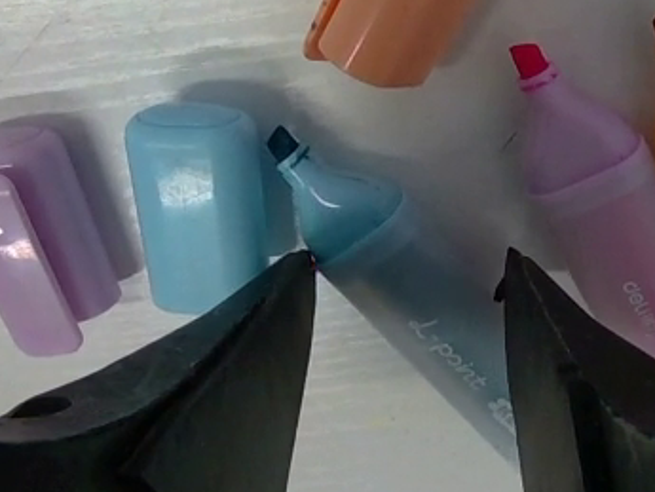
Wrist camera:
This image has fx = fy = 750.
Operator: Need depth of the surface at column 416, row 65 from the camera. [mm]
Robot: 119 mm
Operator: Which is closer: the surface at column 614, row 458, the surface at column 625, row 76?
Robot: the surface at column 614, row 458
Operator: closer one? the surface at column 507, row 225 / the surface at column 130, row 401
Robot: the surface at column 130, row 401
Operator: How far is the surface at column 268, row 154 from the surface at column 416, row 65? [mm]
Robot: 40 mm
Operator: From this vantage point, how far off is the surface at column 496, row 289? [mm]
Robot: 152 mm
